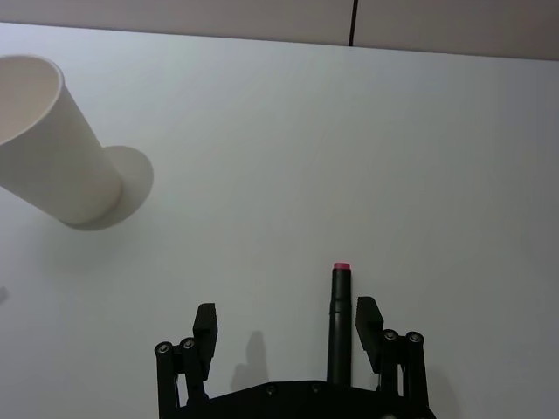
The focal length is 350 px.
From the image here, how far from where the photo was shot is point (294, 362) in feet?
0.780

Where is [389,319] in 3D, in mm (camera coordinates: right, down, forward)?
(80, 79, 246)

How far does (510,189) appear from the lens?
0.943 feet

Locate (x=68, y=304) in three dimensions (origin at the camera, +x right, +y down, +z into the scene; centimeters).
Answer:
(-16.7, 7.5, 27.2)

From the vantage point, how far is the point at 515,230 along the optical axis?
0.270m

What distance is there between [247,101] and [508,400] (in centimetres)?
32.7

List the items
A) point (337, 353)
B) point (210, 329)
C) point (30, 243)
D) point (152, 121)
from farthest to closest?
point (152, 121)
point (30, 243)
point (337, 353)
point (210, 329)

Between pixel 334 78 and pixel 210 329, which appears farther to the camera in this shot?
pixel 334 78

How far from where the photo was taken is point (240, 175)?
1.038ft

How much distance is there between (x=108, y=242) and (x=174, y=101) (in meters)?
0.166

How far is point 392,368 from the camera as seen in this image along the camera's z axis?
0.136 m

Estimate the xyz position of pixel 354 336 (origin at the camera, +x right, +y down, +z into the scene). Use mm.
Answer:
(54, 89, 240)

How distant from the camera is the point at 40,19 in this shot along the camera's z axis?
45.7cm

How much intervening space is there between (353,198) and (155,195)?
177mm

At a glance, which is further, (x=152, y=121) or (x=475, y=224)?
(x=152, y=121)

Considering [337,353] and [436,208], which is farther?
[436,208]

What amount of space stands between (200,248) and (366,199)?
14.6 centimetres

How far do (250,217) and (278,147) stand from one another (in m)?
0.078

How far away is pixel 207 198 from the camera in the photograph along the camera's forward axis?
0.307 m

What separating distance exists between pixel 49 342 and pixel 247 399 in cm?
22.7

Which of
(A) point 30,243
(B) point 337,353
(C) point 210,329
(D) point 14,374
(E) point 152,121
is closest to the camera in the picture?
(C) point 210,329

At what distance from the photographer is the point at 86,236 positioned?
0.980 feet

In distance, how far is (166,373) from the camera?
5.20 inches
